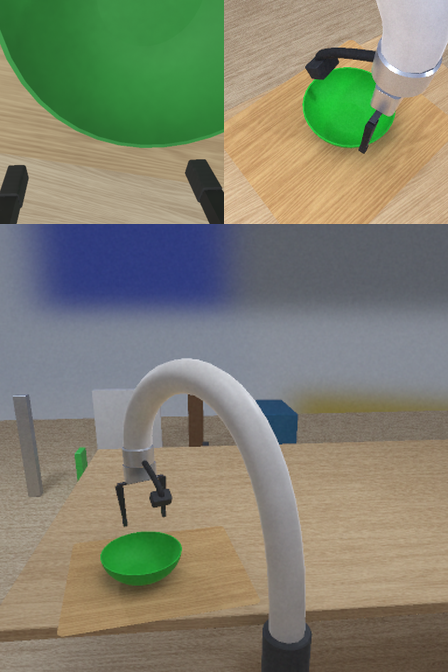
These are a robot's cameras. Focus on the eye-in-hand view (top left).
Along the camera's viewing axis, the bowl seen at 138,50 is 18.6 cm out.
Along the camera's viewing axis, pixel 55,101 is 15.1 cm out.
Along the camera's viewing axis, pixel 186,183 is 28.6 cm out.
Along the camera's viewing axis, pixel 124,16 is 17.1 cm out.
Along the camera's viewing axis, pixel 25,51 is 13.8 cm out.
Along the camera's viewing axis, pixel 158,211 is 31.3 cm out.
